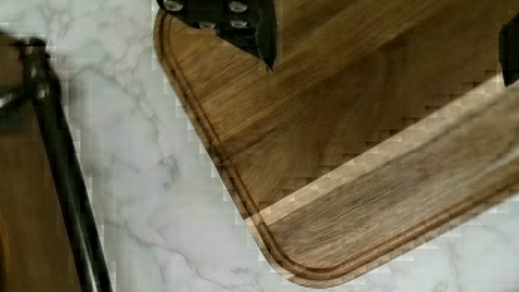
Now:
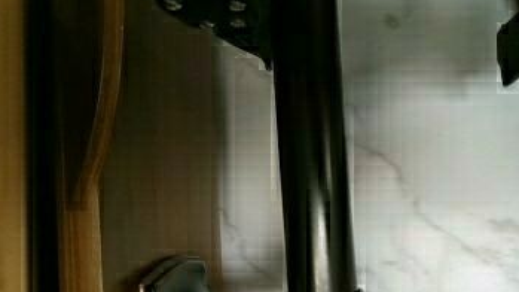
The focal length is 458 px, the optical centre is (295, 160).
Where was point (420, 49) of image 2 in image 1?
[182, 195]
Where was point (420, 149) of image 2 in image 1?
[193, 244]
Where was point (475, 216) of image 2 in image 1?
[224, 270]
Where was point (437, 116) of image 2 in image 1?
[197, 226]
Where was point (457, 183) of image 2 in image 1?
[213, 256]
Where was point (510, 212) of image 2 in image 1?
[239, 264]
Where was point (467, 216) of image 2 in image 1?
[221, 271]
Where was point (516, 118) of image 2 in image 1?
[231, 219]
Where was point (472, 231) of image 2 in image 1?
[224, 278]
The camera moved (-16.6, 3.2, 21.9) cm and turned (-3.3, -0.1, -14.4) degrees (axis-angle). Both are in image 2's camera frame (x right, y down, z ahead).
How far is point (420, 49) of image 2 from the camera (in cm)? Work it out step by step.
In image 1: (182, 195)
Lens distortion: small
With the camera's turn undone = (182, 195) rotated by (3.3, 0.1, 14.4) degrees = (181, 140)
Disparity in x = 181 − 420 = -239 px
Pixels from centre = 181 − 295 = -114 px
Depth = (focal length × move right − pixels from centre × move ahead) / disparity = (458 × (-16.6) − (-114) × 21.9) / (-239) = (-7602.8 − (-2496.6)) / (-239) = -5106.2 / (-239) = 21.4 cm
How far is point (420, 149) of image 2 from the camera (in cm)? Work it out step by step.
In image 1: (193, 244)
Lens distortion: small
With the camera's turn undone = (193, 244) rotated by (3.3, 0.1, 14.4) degrees = (180, 190)
Disparity in x = 180 − 420 = -240 px
Pixels from centre = 180 − 295 = -115 px
Depth = (focal length × move right − pixels from centre × move ahead) / disparity = (458 × (-16.6) − (-115) × 21.9) / (-240) = (-7602.8 − (-2518.5)) / (-240) = -5084.3 / (-240) = 21.2 cm
